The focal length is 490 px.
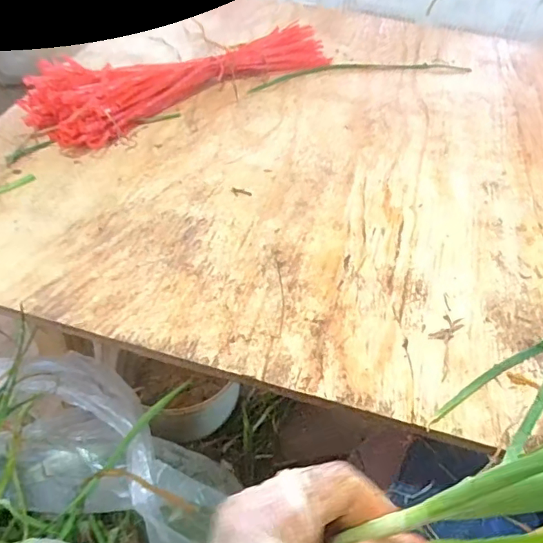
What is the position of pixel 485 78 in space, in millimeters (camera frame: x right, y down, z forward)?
(262, -236, 600)

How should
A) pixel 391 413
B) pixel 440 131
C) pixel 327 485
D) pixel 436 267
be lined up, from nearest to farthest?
1. pixel 327 485
2. pixel 391 413
3. pixel 436 267
4. pixel 440 131

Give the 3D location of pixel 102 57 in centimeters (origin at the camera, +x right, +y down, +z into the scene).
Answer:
(-19.5, -24.8, 56.7)

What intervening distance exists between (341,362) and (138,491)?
17.0cm

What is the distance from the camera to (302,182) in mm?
448

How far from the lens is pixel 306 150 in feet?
1.575

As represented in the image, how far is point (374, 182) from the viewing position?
0.455 m

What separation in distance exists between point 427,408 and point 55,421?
29.3 centimetres

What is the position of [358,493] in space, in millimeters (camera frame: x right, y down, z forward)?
(33, 83, 184)

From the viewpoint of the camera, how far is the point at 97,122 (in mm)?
451

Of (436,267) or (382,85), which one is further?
(382,85)

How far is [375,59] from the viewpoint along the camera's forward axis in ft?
2.007

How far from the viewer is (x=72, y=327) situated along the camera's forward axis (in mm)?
335

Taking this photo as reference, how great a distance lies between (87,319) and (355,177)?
26.7 centimetres

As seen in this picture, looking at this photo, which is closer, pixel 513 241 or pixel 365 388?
pixel 365 388

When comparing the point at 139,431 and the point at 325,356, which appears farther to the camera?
the point at 139,431

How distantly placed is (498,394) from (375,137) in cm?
28.5

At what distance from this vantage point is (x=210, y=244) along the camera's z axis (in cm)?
39.3

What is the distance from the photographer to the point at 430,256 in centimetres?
39.9

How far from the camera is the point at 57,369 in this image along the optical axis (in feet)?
1.276

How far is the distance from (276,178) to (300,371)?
0.648 feet

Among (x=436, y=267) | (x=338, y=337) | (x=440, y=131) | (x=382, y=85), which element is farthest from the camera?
(x=382, y=85)

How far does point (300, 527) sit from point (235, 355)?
0.166m
